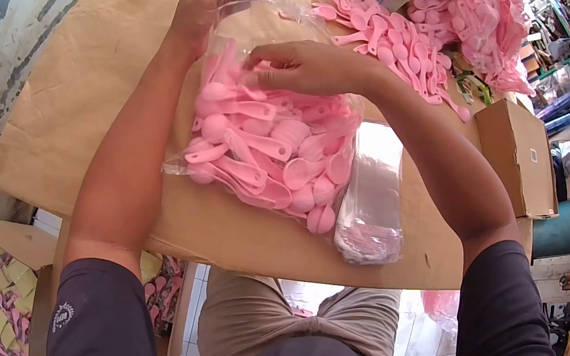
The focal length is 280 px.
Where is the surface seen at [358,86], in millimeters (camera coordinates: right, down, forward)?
(76, -93, 270)

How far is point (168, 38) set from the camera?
0.960 ft

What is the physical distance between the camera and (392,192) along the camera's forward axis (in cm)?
39.2

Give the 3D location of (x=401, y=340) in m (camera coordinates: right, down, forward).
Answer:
(0.703, 0.961, 1.362)

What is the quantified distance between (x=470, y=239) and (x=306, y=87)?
28.4cm

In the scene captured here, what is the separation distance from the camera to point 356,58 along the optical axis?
265 mm

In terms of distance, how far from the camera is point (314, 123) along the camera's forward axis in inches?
14.09

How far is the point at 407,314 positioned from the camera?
138.9 cm

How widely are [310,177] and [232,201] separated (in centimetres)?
10.1

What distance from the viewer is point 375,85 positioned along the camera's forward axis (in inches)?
10.38

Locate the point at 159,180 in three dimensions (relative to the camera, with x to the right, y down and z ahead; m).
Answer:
(-0.142, 0.003, 0.297)

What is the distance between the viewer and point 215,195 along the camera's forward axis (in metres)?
0.345

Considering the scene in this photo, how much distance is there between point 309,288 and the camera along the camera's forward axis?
1269 mm

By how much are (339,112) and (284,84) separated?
0.339 feet

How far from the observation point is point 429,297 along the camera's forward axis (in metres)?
0.724

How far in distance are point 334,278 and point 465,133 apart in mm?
438

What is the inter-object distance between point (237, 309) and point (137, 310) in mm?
350
